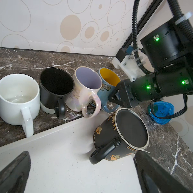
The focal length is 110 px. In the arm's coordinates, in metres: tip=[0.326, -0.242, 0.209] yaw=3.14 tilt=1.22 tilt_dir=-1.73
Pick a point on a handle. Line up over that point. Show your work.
Handle: at (104, 149)
Going straight down, the gripper lands at: (47, 183)
Offset right in the picture: about 0.101 m
Offset up in the picture: about 0.053 m
Picture right, in the arm's axes = (cos(yaw), sin(yaw)) = (cos(3.14), sin(3.14)) = (-1.000, 0.002)
Picture up, in the arm's axes = (-sin(yaw), cos(yaw)) = (-0.002, -1.000)
Move = offset right * picture right + offset up * picture up = 0.101 * (-1.000, 0.002) + 0.053 * (-0.002, -1.000) = (-0.101, -0.053) m
Target = tip + move = (0.326, -0.242) + (-0.101, -0.053) = (0.225, -0.295) m
Length of the move = sqrt((-0.101)^2 + (-0.053)^2) = 0.114 m
Already lined up (within 0.02 m)? 0.114 >= 0.02, so no
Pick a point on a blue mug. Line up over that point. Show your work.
Blue mug: at (107, 87)
Going straight down, the gripper lands at: (47, 183)
Offset right in the picture: about 0.120 m
Offset up in the picture: about 0.216 m
Picture right, in the arm's axes = (cos(yaw), sin(yaw)) = (cos(3.14), sin(3.14)) = (-1.000, 0.002)
Picture up, in the arm's axes = (-sin(yaw), cos(yaw)) = (-0.002, -1.000)
Move = offset right * picture right + offset up * picture up = 0.120 * (-1.000, 0.002) + 0.216 * (-0.002, -1.000) = (-0.120, -0.216) m
Target = tip + move = (0.326, -0.242) + (-0.120, -0.216) = (0.206, -0.458) m
Length of the move = sqrt((-0.120)^2 + (-0.216)^2) = 0.247 m
Already lined up (within 0.02 m)? 0.247 >= 0.02, so no
